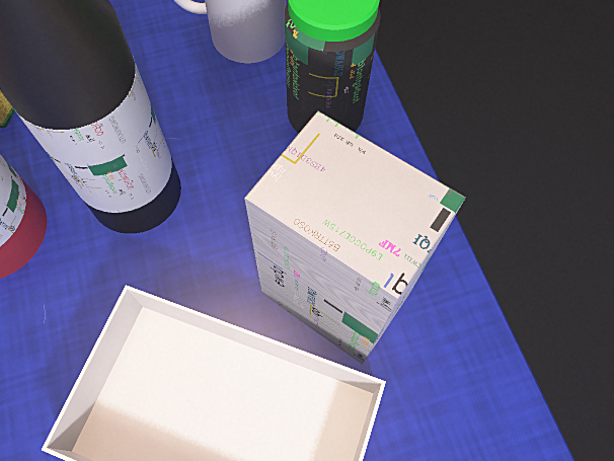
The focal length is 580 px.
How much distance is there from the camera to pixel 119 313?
39.4 cm

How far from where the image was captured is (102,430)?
39.9cm

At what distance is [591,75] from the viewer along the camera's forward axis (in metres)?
1.668

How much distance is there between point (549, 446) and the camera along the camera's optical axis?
40.3 cm

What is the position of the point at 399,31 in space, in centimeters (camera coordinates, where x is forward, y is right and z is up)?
(172.5, 27.7, 59.4)

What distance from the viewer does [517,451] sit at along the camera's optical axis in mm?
402

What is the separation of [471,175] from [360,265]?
1.328 m

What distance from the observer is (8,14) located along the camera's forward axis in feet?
0.864

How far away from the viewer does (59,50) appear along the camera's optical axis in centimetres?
28.1

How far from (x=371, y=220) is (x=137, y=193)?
7.74 inches

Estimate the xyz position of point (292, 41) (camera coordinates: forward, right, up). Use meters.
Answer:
(0.398, -0.010, 0.131)

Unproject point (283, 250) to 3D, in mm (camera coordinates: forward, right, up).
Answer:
(323, -13, -11)

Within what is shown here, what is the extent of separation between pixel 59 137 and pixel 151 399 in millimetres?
193

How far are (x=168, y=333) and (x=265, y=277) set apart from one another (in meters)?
0.093

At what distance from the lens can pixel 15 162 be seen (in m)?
0.486

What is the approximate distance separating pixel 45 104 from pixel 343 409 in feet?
0.900

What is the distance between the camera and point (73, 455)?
0.373 meters

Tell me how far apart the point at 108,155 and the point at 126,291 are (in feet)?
0.315
